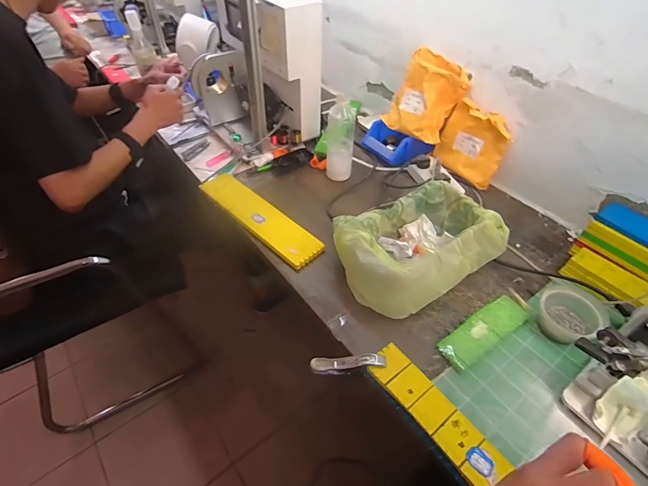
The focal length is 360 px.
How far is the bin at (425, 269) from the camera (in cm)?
68.1
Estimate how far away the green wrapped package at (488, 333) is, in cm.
60.7
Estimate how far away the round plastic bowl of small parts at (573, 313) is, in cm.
60.5
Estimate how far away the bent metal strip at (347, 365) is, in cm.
56.6
